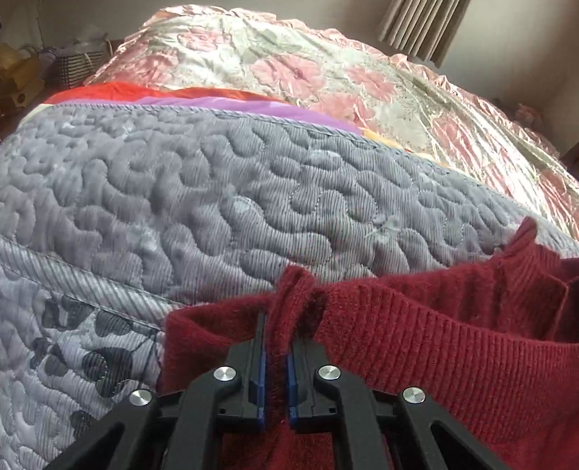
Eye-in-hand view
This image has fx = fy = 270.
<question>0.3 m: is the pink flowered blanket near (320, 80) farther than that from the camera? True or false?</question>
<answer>true</answer>
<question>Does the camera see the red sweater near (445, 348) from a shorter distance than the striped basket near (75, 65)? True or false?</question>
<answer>true</answer>
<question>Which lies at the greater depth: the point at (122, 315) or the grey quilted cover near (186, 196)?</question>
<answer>the grey quilted cover near (186, 196)</answer>
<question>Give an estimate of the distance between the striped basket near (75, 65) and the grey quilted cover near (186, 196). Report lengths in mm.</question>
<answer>1755 mm</answer>
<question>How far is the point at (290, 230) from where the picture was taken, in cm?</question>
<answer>14.4 cm</answer>
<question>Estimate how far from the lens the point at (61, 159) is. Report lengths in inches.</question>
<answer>5.2 in</answer>
